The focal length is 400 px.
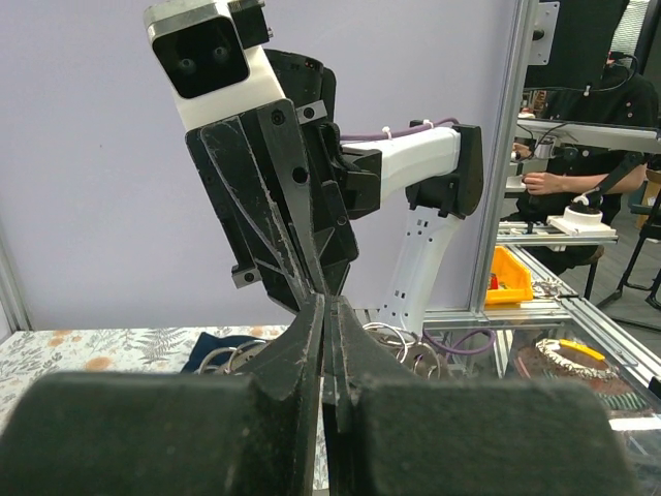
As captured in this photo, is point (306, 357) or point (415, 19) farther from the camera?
point (415, 19)

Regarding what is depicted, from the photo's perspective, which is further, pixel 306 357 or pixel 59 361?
pixel 59 361

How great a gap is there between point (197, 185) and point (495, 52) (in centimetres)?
61.4

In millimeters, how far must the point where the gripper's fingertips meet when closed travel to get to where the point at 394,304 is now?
436

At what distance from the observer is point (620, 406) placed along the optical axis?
0.660m

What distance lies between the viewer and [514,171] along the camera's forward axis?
936mm

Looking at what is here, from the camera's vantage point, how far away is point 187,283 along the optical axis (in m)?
0.876

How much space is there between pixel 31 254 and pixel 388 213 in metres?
0.756

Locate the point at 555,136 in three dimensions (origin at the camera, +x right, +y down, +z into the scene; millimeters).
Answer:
(545, -286, 978)

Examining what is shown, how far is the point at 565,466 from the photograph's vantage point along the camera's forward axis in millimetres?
29

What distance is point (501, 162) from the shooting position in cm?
78.6

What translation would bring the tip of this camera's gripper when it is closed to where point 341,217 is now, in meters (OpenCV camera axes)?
(0.009, -0.040, 0.090)

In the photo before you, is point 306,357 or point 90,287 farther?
point 90,287

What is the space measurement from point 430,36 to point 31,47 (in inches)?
27.36

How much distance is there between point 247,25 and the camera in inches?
8.00

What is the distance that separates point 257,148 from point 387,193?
22.3 cm

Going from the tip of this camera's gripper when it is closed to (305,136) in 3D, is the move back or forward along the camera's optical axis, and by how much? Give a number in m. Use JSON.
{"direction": "forward", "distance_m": 0.083}

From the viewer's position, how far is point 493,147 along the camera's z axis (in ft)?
2.598

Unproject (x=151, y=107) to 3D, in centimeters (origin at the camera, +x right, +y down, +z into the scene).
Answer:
(-33.5, -26.8, 73.4)

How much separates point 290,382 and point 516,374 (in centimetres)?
78.9

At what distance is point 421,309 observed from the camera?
1.861 ft

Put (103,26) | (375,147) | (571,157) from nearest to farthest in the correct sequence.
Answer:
1. (375,147)
2. (103,26)
3. (571,157)

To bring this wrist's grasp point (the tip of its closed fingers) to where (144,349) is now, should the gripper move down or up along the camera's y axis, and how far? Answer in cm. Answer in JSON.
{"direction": "down", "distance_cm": 17.1}

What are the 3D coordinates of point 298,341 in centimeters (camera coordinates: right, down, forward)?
(-0.8, 2.1, 9.7)

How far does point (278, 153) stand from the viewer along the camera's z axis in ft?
0.664

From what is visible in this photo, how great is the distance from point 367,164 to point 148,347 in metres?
0.649

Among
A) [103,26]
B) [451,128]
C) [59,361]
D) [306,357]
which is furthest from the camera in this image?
[59,361]
